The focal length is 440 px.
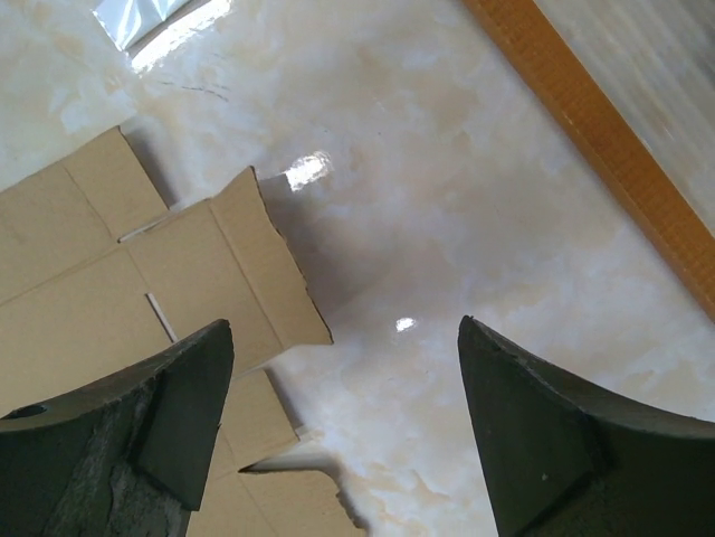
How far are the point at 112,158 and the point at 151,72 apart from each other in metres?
0.047

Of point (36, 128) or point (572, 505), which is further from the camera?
point (36, 128)

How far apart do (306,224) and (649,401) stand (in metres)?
0.205

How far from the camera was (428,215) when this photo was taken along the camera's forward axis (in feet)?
0.725

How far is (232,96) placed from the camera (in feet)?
0.705

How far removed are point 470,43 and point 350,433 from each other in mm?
210

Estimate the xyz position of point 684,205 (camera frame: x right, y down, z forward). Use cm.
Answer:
(14.5, -3.0, 19.2)

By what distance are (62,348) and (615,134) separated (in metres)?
0.297

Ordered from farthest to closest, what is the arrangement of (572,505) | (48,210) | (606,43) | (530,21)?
1. (48,210)
2. (606,43)
3. (530,21)
4. (572,505)

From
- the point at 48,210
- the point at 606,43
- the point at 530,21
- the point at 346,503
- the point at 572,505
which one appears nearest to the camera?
the point at 572,505

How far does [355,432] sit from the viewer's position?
24.2cm

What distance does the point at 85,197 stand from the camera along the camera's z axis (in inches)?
8.75

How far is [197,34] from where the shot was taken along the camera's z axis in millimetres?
211

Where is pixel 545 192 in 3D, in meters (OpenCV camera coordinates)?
(0.094, -0.039, 0.217)

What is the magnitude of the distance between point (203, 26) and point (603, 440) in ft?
0.764

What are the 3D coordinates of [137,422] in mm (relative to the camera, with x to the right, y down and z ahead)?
(-41, 28, 82)

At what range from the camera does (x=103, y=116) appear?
8.63 inches

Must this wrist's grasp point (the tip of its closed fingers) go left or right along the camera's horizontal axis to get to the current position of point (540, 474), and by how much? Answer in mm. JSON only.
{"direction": "right", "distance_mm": 40}

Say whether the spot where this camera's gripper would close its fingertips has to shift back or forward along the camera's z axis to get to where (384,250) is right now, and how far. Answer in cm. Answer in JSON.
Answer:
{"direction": "forward", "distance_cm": 7.6}

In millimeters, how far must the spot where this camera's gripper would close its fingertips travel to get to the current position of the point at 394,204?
93

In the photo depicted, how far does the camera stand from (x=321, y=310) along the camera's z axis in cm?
23.2

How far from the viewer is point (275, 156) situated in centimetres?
21.9

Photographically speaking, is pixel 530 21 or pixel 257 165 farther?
pixel 257 165

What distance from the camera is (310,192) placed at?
22.1 centimetres

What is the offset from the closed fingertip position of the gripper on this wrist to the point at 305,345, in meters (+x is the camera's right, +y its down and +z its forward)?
(-0.024, 0.019, 0.087)

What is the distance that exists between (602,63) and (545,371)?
174 mm

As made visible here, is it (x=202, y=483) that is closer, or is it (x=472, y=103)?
(x=202, y=483)
